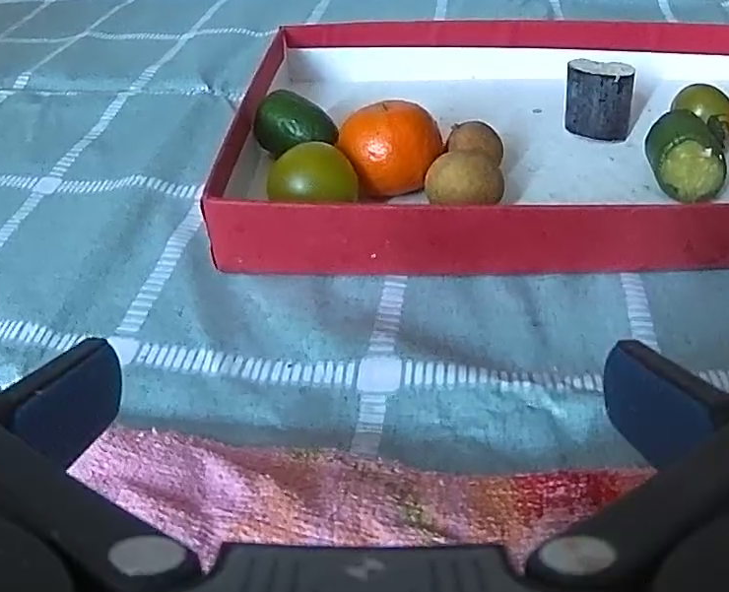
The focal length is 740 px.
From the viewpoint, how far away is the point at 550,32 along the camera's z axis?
39.4 cm

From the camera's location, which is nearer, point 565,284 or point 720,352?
point 720,352

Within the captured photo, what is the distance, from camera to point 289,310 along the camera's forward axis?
0.263m

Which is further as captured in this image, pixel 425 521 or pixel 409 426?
pixel 409 426

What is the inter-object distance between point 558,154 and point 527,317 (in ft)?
0.382

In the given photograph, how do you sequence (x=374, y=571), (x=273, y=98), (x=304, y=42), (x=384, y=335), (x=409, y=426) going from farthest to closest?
(x=304, y=42), (x=273, y=98), (x=384, y=335), (x=409, y=426), (x=374, y=571)

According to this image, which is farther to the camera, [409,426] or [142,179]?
[142,179]

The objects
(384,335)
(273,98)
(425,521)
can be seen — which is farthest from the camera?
(273,98)

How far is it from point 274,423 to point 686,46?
332 mm

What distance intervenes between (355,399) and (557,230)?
0.093 metres

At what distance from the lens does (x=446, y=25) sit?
0.397 meters

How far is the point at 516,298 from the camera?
0.265 metres

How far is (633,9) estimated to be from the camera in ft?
1.690

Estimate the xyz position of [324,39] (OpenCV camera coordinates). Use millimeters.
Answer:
(-23, -146, 403)

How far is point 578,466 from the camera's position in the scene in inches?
8.06

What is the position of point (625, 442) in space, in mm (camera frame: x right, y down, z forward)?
(77, 46, 209)

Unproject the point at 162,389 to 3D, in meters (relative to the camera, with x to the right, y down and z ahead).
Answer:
(-0.066, 0.032, 0.234)

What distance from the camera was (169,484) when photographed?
18.5cm

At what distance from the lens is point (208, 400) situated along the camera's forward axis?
23.1 centimetres

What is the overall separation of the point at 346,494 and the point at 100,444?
0.072 metres

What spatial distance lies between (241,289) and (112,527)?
0.207 metres

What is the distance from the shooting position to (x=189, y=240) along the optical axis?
300 millimetres

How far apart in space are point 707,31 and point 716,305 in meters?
0.222
